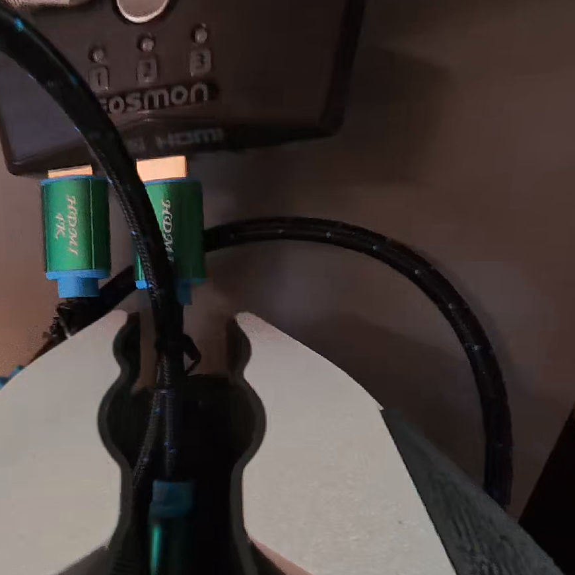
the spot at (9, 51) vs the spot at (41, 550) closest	the spot at (41, 550)
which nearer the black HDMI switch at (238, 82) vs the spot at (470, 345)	the black HDMI switch at (238, 82)
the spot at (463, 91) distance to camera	200 mm
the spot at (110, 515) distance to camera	67 mm
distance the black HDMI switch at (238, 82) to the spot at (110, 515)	103 mm
